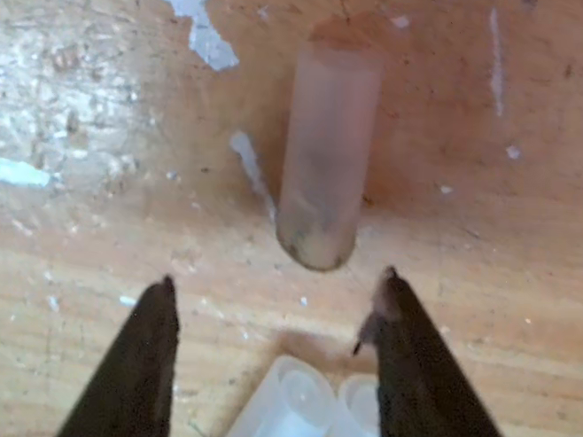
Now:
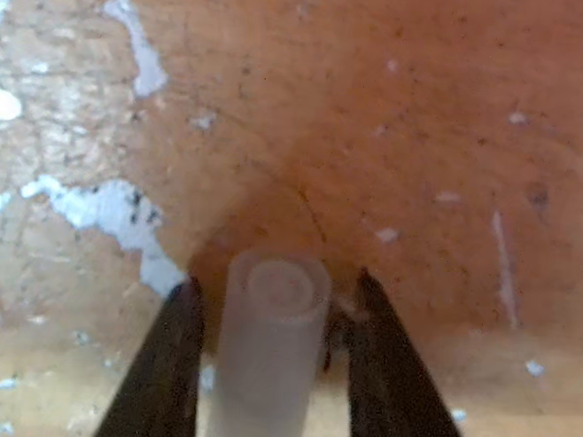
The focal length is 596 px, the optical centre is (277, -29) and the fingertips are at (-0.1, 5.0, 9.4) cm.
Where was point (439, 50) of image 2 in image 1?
out of view
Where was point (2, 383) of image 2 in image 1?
[57, 134]
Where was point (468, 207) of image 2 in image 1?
[470, 2]
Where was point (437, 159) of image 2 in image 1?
out of view
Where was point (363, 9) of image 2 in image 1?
out of view
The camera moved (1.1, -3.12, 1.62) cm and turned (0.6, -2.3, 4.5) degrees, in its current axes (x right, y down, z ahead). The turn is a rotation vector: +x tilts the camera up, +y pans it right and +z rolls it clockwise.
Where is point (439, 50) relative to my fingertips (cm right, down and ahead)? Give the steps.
In image 1: out of view, so can't triangulate
Depth by eye ≈ 8.8 cm
Right of the camera = (x - centre x) × depth / focal length = (439 - 277) × 8.8 / 596 = 2.4 cm
Down from the camera = (y - centre y) × depth / focal length = (50 - (-29)) × 8.8 / 596 = 1.2 cm
From the fingertips = (right, down, depth) - fingertips = (2.4, 1.2, 8.8) - (-0.1, 5.0, 9.4) = (2.5, -3.8, -0.6) cm
Between the fingers? no
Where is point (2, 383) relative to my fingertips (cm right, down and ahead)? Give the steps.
In image 1: (57, 134)
Lens distortion: small
Corrected for the turn = (57, 134) rotated by (-0.6, 2.3, -4.5) degrees = (97, 154)
Parallax in y = 154 - 383 = -229 px
Pixels from centre = 154 - (-29) = 183 px
Depth = (focal length × move down - pixels from centre × move ahead) / parallax = (596 × (-3.12) - 183 × 1.62) / (-229) = (-1859.52 - 296.46) / (-229) = -2155.98 / (-229) = 9.4 cm
Right of the camera ≈ -4.3 cm
Down from the camera ≈ 6.1 cm
From the fingertips = (right, down, depth) - fingertips = (-4.3, 6.1, 9.4) - (-0.1, 5.0, 9.4) = (-4.2, 1.1, 0.0) cm
Between the fingers? maybe
